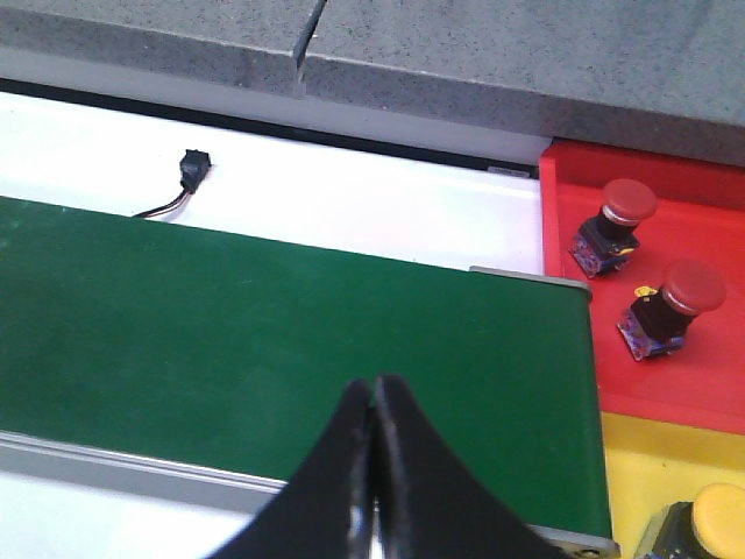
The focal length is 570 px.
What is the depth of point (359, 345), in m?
0.330
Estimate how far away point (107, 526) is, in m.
0.326
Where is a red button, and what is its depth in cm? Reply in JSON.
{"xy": [630, 198], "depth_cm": 40.3}
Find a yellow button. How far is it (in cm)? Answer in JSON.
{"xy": [719, 501], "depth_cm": 28.1}
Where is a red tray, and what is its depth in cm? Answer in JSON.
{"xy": [689, 387], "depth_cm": 40.0}
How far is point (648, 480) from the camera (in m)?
0.361
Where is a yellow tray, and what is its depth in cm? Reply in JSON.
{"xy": [660, 462], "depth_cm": 36.7}
